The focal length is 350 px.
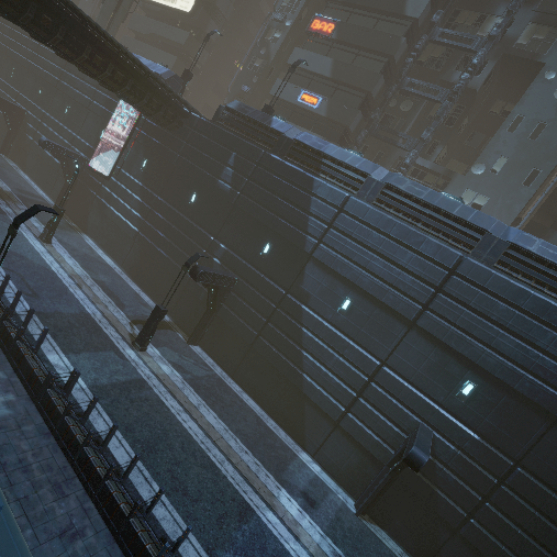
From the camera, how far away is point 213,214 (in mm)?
21969

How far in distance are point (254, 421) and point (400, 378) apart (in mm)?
7286

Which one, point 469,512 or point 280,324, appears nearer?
point 469,512

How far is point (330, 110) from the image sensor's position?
29.9m

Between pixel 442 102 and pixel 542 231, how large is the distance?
11.8 metres

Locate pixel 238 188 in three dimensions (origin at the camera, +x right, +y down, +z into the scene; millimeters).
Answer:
(-2453, -5415, 21148)

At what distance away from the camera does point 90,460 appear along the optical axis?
9.31 metres

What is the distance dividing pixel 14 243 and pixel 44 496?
15785mm

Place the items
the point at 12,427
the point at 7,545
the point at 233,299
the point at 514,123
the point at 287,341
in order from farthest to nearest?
the point at 514,123 > the point at 233,299 > the point at 287,341 > the point at 12,427 > the point at 7,545

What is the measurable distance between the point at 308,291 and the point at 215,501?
34.5 feet

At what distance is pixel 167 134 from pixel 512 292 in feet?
73.0

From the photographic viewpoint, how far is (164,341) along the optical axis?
1918cm

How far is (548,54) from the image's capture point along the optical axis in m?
26.7

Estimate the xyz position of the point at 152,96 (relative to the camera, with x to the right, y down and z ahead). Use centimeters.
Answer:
(-787, -1127, 2142)

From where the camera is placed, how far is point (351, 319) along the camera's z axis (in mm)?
17633

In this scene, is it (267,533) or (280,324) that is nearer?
(267,533)

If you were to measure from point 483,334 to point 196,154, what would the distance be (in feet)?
62.5

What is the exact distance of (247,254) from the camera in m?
20.6

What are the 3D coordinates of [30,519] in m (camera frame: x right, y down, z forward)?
(-5.90, 5.70, 7.82)

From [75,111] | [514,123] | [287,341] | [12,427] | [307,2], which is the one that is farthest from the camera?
[307,2]

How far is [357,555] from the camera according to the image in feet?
44.0

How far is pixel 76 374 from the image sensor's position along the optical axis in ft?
36.5

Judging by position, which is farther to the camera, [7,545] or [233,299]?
[233,299]
